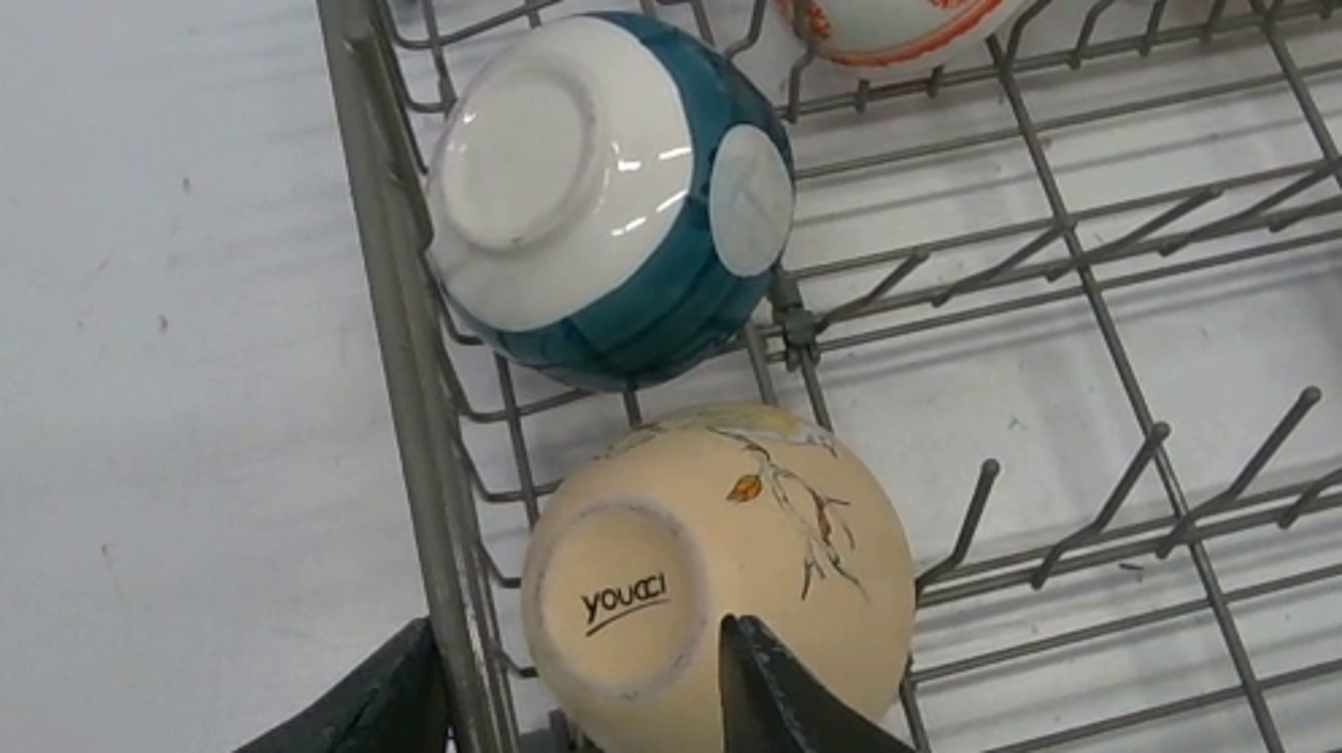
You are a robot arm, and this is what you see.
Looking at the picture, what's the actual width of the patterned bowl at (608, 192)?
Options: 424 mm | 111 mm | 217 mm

111 mm

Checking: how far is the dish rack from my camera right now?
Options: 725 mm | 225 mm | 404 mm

404 mm

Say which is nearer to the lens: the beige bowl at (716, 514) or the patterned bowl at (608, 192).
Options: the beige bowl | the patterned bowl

the beige bowl

